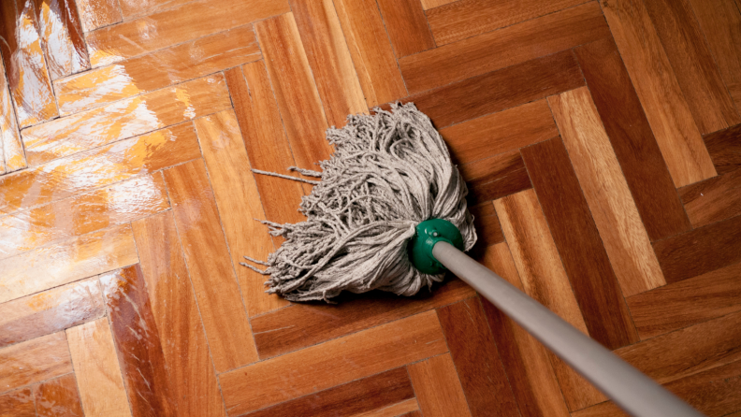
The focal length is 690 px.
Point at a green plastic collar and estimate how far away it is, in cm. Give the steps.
Position in the image: (428, 242)
Opposite edges: (416, 267), (447, 221)
Apparent size = √((447 - 416)² + (267 - 221)²) = 55 px
Real size ≈ 5.9 cm
Depth = focal length · real size / apparent size = 690 · 5.9 / 55 = 74.0 cm
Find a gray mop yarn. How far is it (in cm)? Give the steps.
Position in the image: (368, 210)
Opposite edges: (287, 298), (439, 134)
Apparent size = √((439 - 287)² + (298 - 134)²) = 224 px
Real size ≈ 24.6 cm
Depth = focal length · real size / apparent size = 690 · 24.6 / 224 = 75.8 cm
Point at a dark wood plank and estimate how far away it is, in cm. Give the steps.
Position in the image: (579, 244)
Opposite edges: (540, 143), (618, 345)
Apparent size = √((618 - 540)² + (345 - 143)²) = 217 px
Real size ≈ 25.8 cm
Depth = focal length · real size / apparent size = 690 · 25.8 / 217 = 82.0 cm
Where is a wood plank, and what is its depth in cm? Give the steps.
Position in the image: (343, 317)
Opposite edges: (255, 337), (471, 289)
Apparent size = √((471 - 255)² + (337 - 289)²) = 221 px
Real size ≈ 25.4 cm
Depth = focal length · real size / apparent size = 690 · 25.4 / 221 = 79.3 cm
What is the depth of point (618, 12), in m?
0.877
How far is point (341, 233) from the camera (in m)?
0.746
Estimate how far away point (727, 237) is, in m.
0.834
